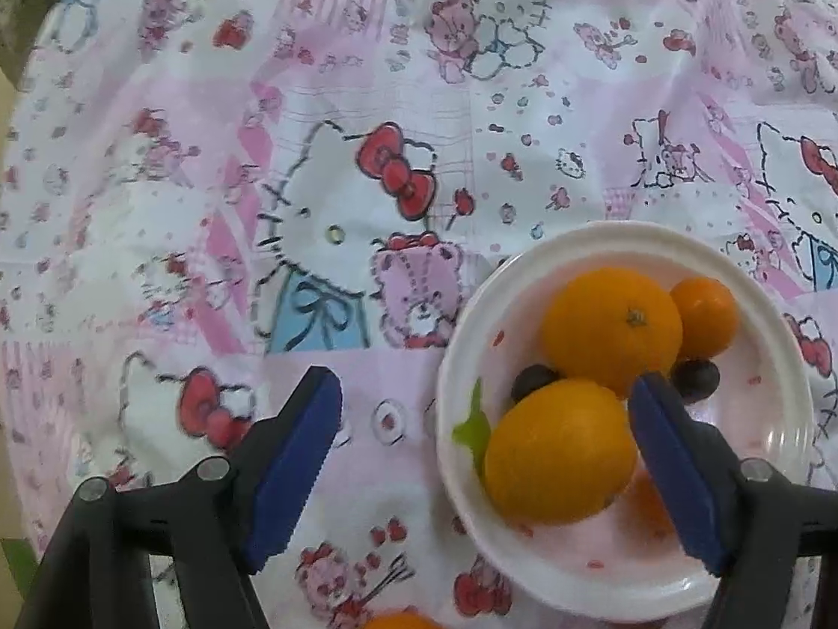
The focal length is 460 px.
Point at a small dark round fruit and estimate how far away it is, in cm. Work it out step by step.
Location: (527, 378)
Endpoints: (511, 390), (552, 368)
Span in the image = sqrt((552 - 511)**2 + (390 - 368)**2) = 47 px
True span ~ 2.1 cm
Depth = focal length * true span / span in the image = 460 * 2.1 / 47 = 20.6 cm
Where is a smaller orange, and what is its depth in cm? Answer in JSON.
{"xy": [706, 307], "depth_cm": 20.6}
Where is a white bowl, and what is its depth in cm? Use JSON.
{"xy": [590, 567], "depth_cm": 16.9}
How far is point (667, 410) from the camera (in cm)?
9.3
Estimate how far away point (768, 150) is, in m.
0.29
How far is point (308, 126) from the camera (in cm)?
24.9
